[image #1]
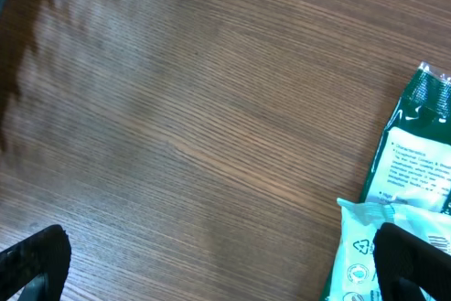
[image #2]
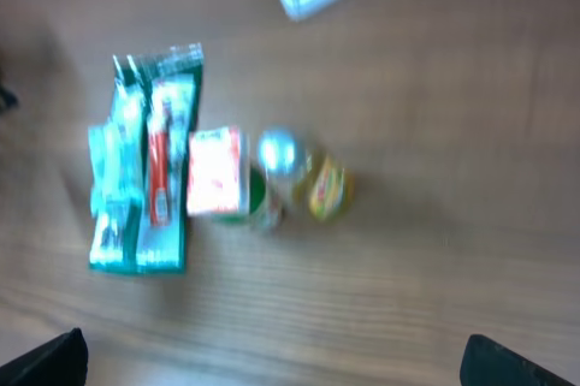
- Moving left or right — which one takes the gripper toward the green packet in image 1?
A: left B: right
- B
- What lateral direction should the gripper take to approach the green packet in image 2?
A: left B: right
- A
